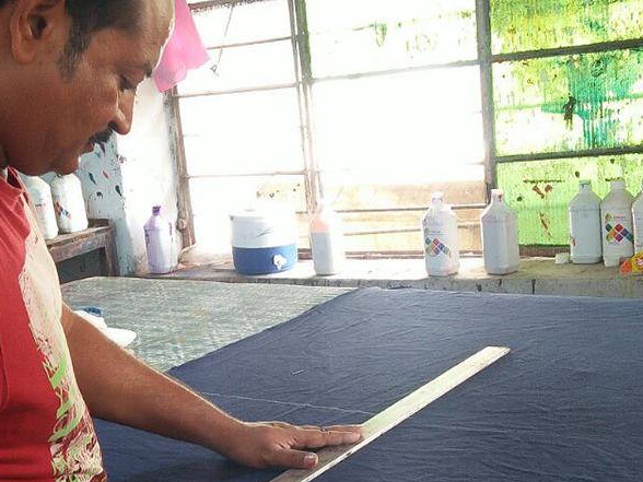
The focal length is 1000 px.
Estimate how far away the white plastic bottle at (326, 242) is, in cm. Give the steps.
Edge pixels: (322, 199), (330, 275)
Actual size: about 31.2 cm
Apparent size = sqrt((330 - 322)^2 + (275 - 199)^2) = 76 px
Depth = focal length * actual size / apparent size = 1000 * 31.2 / 76 = 410.5 cm
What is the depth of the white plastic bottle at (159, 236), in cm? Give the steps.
Edge pixels: (157, 205), (165, 274)
Actual size: about 31.1 cm
Apparent size = sqrt((165 - 157)^2 + (274 - 205)^2) = 69 px
Depth = focal length * actual size / apparent size = 1000 * 31.1 / 69 = 450.7 cm
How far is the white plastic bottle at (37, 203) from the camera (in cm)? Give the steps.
Edge pixels: (29, 175), (53, 239)
Actual size: about 29.2 cm
Apparent size = sqrt((53 - 29)^2 + (239 - 175)^2) = 68 px
Depth = focal length * actual size / apparent size = 1000 * 29.2 / 68 = 429.4 cm
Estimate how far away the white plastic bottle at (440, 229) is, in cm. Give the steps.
Edge pixels: (436, 192), (442, 277)
Actual size: about 32.3 cm
Apparent size = sqrt((442 - 436)^2 + (277 - 192)^2) = 85 px
Depth = focal length * actual size / apparent size = 1000 * 32.3 / 85 = 380.0 cm
